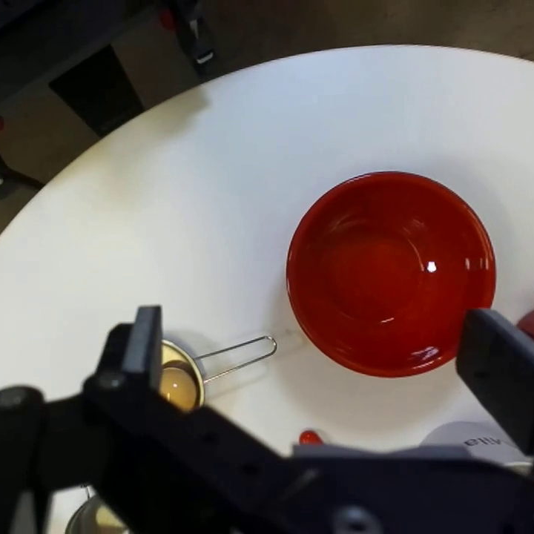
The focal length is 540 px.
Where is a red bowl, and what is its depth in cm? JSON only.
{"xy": [391, 258], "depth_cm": 44.7}
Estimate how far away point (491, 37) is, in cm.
116.7
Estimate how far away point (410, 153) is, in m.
0.477
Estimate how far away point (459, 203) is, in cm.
38.1
